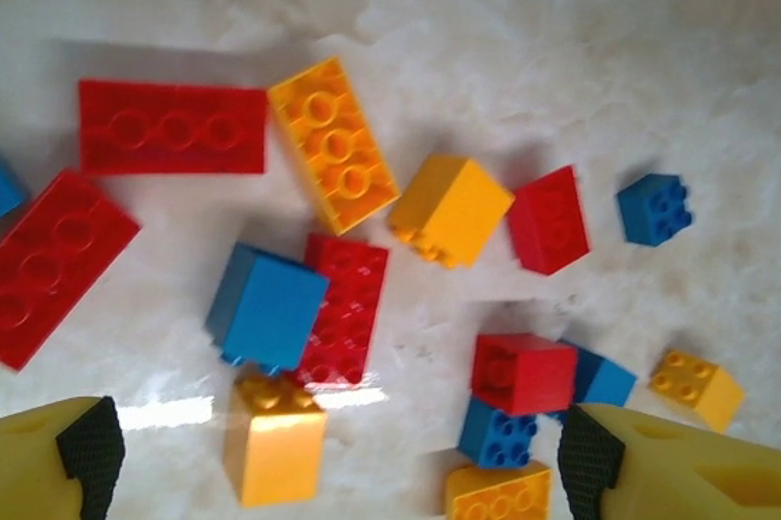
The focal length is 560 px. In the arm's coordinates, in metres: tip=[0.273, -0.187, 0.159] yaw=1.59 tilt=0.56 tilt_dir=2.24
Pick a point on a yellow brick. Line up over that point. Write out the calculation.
Yellow brick: at (274, 439)
Going straight down, the gripper lands at: (179, 268)
Gap right in the picture ~ 0.028 m
Gap up in the picture ~ -0.066 m
Picture right, in the arm's axes = (cos(yaw), sin(yaw)) = (cos(1.59), sin(1.59)) = (-0.019, 1.000)
Picture up, in the arm's axes = (-sin(yaw), cos(yaw)) = (-1.000, -0.019)
Move = gap right * picture right + gap up * picture up = 0.028 * (-0.019, 1.000) + (-0.066) * (-1.000, -0.019) = (0.065, 0.029) m
Target = tip + move = (0.273, -0.187) + (0.065, 0.029) = (0.338, -0.158) m
Distance to move = sqrt(0.065**2 + 0.029**2) = 0.071 m
Lined up before moving (within 0.02 m)? 0.071 >= 0.02, so no
